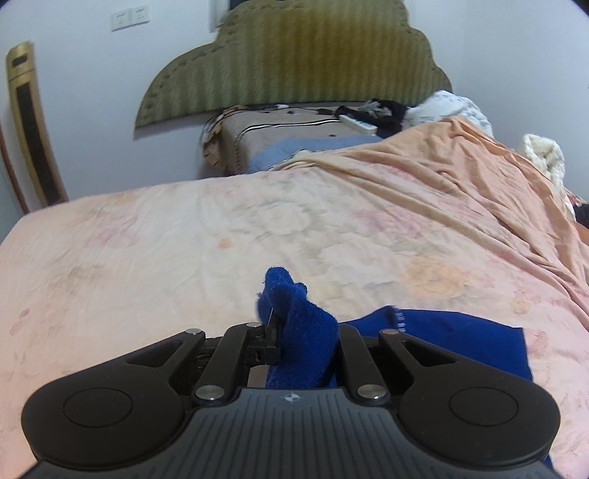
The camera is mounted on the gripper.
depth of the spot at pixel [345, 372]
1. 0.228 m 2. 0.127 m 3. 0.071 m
3
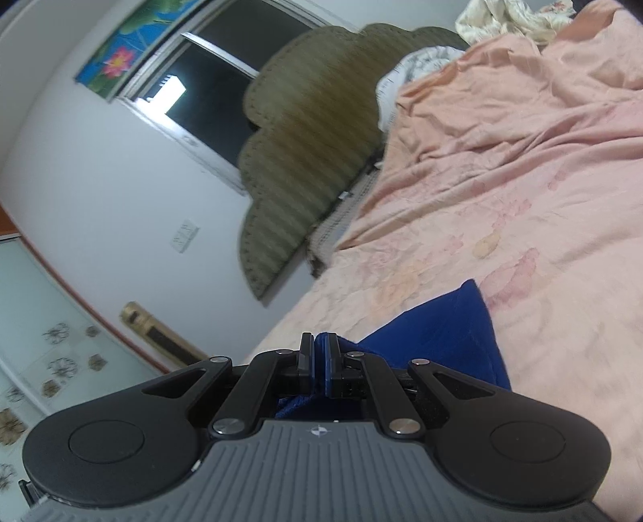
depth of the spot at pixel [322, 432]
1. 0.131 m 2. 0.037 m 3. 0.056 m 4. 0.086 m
3
